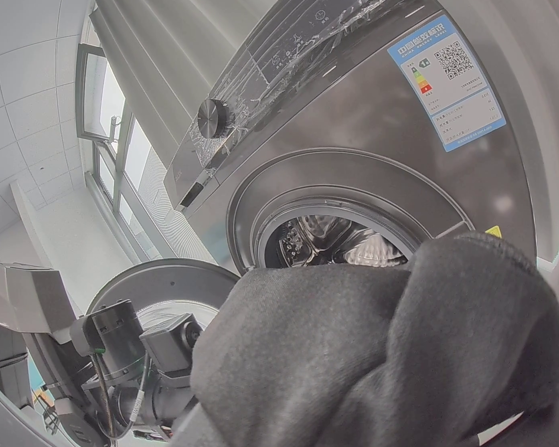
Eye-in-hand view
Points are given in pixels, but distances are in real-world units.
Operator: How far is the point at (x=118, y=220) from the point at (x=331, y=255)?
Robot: 376.7 cm.
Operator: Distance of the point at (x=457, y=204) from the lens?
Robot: 17.6 cm.
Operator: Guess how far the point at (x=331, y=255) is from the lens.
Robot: 70.1 cm.
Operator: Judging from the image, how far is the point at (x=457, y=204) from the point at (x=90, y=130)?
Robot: 339.6 cm.
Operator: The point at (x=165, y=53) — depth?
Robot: 73.9 cm.
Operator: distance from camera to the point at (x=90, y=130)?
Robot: 196.1 cm.
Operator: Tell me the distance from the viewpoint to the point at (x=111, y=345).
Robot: 11.7 cm.
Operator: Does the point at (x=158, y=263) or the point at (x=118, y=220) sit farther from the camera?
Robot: The point at (x=118, y=220).
